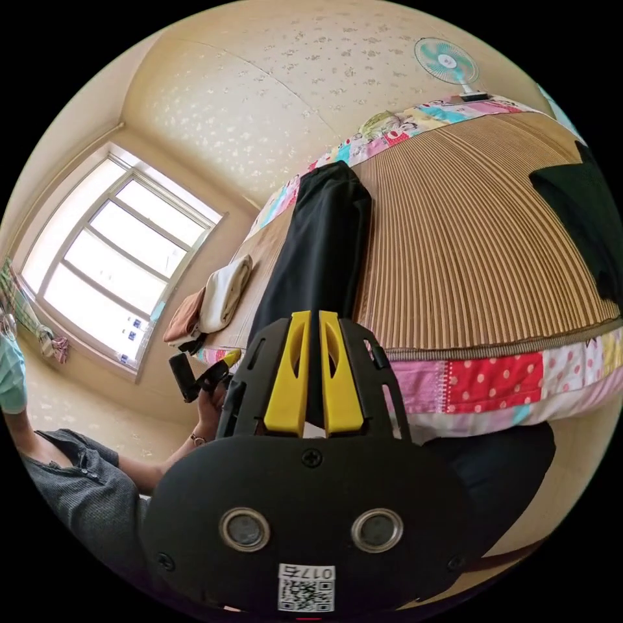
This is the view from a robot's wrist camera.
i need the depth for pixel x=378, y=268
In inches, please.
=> 10.9
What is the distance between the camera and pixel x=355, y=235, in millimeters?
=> 334
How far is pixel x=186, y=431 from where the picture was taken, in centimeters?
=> 119.4
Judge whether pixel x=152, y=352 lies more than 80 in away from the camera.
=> no
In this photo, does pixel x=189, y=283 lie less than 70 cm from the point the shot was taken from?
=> no
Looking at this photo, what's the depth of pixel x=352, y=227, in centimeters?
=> 34.2
